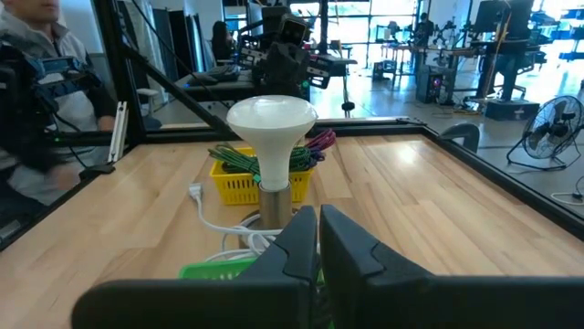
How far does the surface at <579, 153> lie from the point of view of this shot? Close to 276.0 cm.
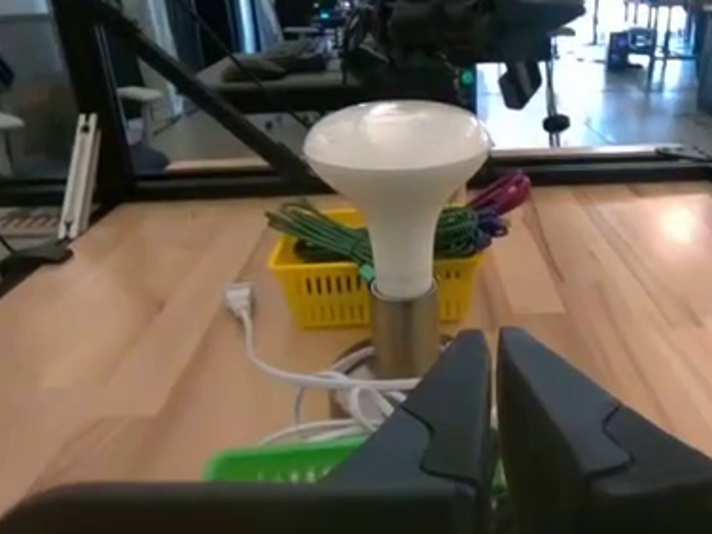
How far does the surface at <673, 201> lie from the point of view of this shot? Close to 65.2 cm.
